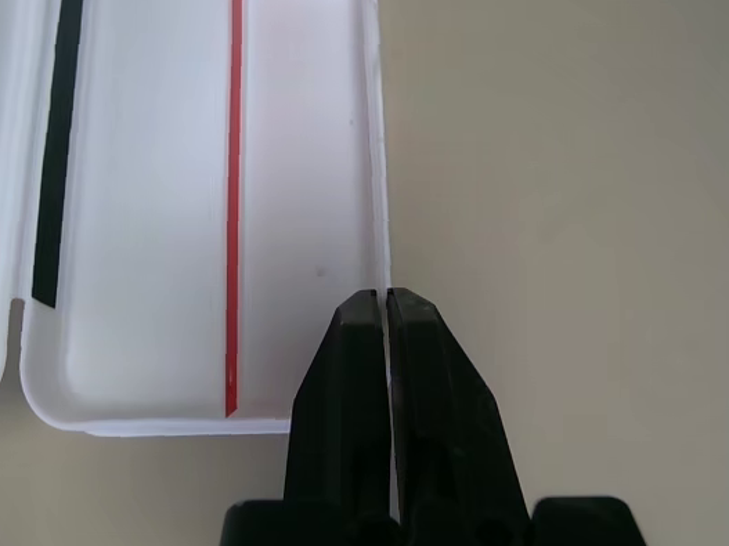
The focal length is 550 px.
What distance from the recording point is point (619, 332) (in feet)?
0.460

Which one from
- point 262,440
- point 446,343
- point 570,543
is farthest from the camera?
point 262,440

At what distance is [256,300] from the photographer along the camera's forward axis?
5.42 inches

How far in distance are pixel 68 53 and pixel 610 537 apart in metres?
0.172

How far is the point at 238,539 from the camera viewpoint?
0.060 metres

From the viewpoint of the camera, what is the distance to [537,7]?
16.6cm

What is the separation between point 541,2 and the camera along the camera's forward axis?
166 millimetres

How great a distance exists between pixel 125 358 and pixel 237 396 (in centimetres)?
3.1

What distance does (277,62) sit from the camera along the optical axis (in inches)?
5.93

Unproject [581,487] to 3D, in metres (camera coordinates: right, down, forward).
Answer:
(0.052, 0.052, 0.132)

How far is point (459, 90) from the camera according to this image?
6.28 inches

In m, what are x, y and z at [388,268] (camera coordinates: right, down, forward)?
(0.006, -0.001, 0.139)

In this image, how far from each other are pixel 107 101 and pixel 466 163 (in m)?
0.101

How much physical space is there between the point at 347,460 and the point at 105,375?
8.9 centimetres

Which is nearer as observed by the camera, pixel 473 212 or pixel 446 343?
pixel 446 343

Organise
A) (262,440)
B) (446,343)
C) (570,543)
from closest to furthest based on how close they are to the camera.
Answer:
(570,543) < (446,343) < (262,440)

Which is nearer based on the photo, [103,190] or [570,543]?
[570,543]

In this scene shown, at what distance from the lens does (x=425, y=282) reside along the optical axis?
0.479 ft

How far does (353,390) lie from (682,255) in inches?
4.15

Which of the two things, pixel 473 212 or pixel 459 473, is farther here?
pixel 473 212

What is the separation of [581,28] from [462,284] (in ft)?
0.278

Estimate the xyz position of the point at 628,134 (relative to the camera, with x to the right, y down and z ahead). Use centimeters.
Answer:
(7.2, -3.8, 15.4)

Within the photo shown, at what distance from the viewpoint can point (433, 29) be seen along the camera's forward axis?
0.164 m
